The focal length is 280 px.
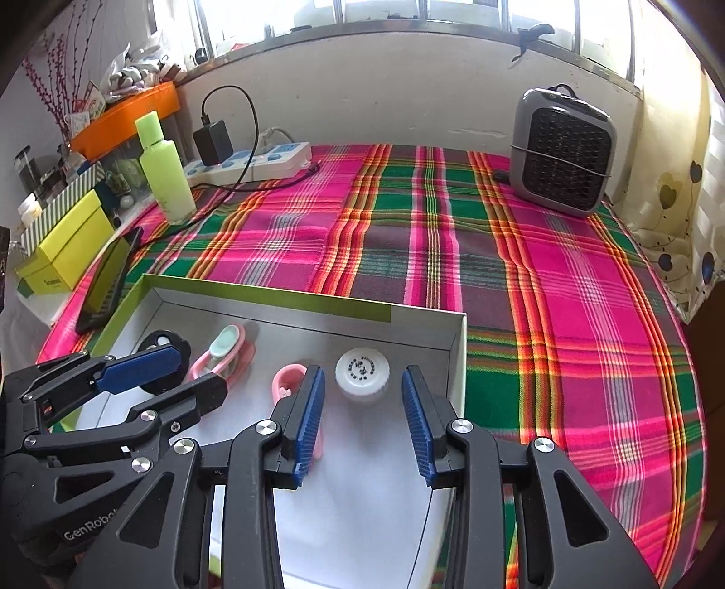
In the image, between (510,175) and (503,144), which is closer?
(510,175)

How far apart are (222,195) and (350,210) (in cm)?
19.7

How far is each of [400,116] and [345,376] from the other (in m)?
0.461

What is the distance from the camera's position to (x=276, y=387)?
0.432ft

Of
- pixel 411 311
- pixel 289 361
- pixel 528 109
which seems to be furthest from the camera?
pixel 528 109

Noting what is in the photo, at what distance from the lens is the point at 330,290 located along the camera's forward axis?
0.194 m

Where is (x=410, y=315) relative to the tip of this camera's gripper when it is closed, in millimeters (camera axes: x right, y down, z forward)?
(24, -31, 10)

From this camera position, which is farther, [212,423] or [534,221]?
[534,221]

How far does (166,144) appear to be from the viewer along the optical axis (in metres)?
0.228

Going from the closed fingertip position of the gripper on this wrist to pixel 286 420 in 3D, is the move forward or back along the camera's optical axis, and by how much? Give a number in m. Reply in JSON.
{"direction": "back", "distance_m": 0.047}

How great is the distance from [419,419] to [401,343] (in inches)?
3.04

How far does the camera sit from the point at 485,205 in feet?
0.835

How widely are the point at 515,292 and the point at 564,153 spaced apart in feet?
0.561

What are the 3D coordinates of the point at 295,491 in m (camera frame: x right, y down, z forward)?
(-0.032, 0.093, 0.113)

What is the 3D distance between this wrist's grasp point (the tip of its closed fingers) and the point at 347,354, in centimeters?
1.7

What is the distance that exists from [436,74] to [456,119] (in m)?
0.091

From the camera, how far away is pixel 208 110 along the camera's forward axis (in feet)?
1.395

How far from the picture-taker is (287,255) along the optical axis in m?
0.224

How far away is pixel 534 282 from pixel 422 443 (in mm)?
165

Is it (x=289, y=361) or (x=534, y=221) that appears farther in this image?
(x=534, y=221)

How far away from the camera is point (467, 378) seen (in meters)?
0.145

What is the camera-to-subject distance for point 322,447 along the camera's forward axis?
12.7cm

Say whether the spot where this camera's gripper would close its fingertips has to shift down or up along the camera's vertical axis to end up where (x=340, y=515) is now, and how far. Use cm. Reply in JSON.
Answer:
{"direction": "down", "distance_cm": 6.4}

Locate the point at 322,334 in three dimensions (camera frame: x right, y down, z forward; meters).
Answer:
(-0.023, 0.019, 0.170)

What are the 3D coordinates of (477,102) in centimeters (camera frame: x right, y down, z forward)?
(19.9, -34.1, 35.0)

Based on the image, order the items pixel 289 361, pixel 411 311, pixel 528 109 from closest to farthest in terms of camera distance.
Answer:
pixel 411 311 < pixel 289 361 < pixel 528 109

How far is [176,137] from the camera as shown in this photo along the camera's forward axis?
0.434m
